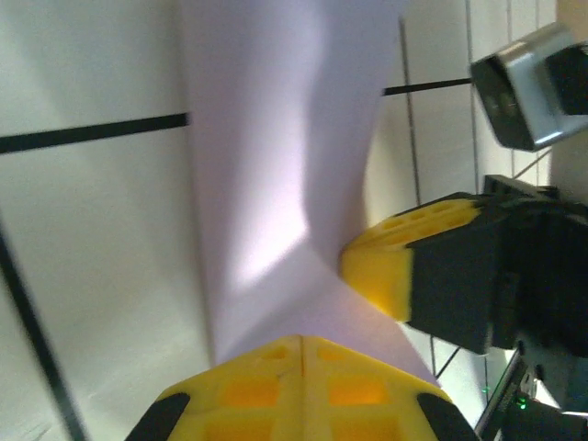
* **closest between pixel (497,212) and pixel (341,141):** pixel (497,212)
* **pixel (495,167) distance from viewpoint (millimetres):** 325
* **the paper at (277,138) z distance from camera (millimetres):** 141
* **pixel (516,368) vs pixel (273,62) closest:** pixel (273,62)
